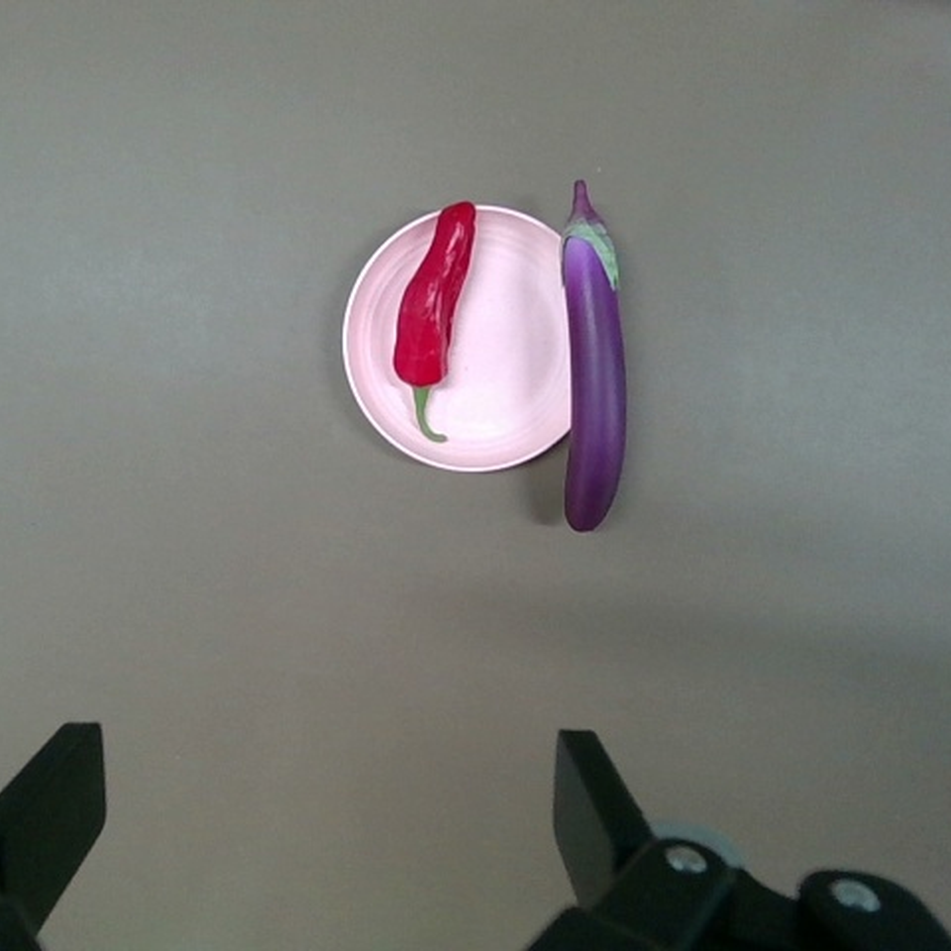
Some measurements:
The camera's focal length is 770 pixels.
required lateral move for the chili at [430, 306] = Right
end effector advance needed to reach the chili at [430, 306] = 413 mm
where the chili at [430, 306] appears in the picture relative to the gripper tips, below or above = Above
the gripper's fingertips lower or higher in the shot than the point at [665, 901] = Higher
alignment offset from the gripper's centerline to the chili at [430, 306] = Right by 48 mm, then up by 157 mm
